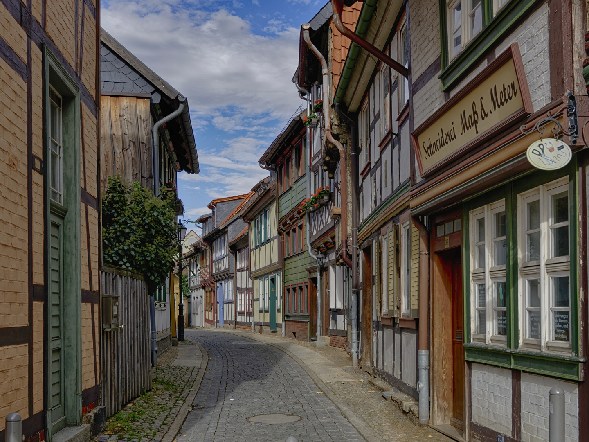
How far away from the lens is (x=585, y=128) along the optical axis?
15.8 ft

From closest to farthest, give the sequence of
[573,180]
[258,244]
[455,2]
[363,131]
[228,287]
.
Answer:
[573,180], [455,2], [363,131], [258,244], [228,287]

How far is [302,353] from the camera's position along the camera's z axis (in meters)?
19.2

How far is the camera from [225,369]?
15.9 m

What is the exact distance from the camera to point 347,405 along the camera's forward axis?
10.4m

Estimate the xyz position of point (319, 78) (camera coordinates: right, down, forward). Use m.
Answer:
(0.75, -4.32, 21.33)

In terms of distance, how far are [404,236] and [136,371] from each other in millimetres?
4470

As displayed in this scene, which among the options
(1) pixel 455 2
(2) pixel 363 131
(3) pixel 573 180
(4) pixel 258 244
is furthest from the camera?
(4) pixel 258 244

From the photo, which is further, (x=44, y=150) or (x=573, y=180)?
(x=44, y=150)

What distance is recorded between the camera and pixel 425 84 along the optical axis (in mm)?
8652

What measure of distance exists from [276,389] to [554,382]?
7577 millimetres

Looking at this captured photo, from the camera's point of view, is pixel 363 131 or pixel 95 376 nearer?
pixel 95 376

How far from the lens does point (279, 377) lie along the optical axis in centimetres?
1433

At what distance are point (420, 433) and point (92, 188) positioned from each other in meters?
4.85

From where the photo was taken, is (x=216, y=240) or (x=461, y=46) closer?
(x=461, y=46)

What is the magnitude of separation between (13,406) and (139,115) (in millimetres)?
12036

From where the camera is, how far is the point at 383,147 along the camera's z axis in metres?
11.9

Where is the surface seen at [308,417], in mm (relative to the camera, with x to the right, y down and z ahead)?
(191, 2665, 9525)

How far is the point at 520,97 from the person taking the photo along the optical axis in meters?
5.69

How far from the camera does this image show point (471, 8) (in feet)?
23.8

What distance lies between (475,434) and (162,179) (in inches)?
563

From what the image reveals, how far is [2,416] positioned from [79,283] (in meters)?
2.51

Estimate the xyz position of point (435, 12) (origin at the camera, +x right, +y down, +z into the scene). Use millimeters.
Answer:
(1655, -2454, 8285)
